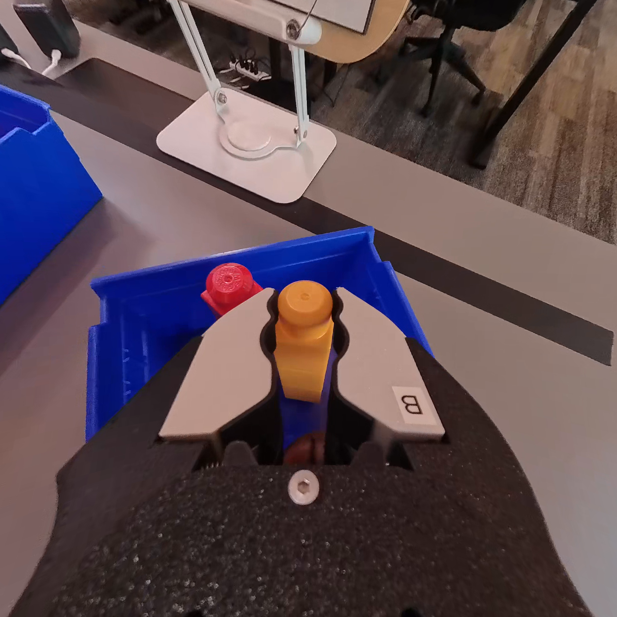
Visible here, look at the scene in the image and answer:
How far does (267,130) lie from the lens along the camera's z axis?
1.255 ft

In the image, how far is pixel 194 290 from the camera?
21.6 cm

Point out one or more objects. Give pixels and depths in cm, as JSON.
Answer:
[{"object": "orange block tower", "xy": [302, 347], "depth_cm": 13.7}]

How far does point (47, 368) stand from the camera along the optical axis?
249 mm

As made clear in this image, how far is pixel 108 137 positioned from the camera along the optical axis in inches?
14.36

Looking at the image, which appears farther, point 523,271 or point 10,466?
point 523,271

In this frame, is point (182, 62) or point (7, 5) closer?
point (7, 5)

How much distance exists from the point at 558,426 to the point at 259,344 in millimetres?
340

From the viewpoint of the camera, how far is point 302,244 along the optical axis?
20.5cm

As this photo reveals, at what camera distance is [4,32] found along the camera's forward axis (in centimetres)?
39.0

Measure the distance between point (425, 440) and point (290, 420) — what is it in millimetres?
203

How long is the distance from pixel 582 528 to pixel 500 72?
2.65m

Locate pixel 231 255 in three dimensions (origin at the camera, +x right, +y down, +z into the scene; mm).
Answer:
(-58, -39, 194)

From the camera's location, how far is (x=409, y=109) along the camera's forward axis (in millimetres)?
1574

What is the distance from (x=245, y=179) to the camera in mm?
351

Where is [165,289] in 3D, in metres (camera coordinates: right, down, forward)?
(-0.113, -0.015, 0.204)

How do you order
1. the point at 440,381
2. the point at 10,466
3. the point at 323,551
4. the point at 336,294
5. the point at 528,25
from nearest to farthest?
the point at 323,551
the point at 440,381
the point at 336,294
the point at 10,466
the point at 528,25

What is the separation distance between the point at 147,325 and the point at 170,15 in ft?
8.65
